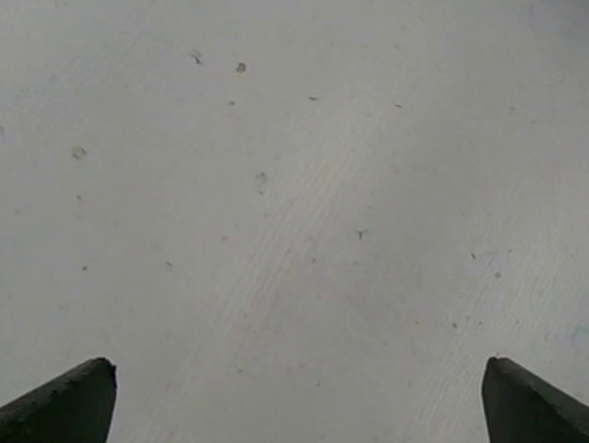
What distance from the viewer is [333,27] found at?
401 millimetres

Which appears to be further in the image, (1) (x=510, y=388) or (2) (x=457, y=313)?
(2) (x=457, y=313)

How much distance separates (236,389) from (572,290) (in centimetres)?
21.4

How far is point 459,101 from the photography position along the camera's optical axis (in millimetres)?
397

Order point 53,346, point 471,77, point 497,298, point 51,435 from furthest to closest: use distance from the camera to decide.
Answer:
1. point 471,77
2. point 497,298
3. point 53,346
4. point 51,435

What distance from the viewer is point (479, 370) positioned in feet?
1.17

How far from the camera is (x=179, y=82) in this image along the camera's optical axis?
0.38 meters

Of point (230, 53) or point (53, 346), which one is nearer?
point (53, 346)

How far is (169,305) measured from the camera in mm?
351

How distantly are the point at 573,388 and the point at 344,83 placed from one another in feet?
0.77

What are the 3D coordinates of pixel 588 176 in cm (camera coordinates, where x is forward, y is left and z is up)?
(39.4, -19.1, 3.0)

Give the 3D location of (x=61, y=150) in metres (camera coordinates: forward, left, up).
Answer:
(0.367, 0.133, 0.040)

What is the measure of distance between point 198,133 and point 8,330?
15.2 centimetres

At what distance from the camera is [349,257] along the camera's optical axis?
1.202ft

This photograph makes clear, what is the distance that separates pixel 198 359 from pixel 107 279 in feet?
0.22

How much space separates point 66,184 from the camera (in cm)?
36.2

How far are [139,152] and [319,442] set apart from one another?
0.642 feet

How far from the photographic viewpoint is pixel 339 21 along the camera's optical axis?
40.2 centimetres

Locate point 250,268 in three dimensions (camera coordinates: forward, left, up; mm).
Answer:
(360, 25, -27)

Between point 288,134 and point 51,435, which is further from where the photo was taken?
point 288,134

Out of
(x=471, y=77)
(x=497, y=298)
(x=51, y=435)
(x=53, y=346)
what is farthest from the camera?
(x=471, y=77)

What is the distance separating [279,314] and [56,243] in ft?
0.43

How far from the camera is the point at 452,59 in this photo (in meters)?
0.40
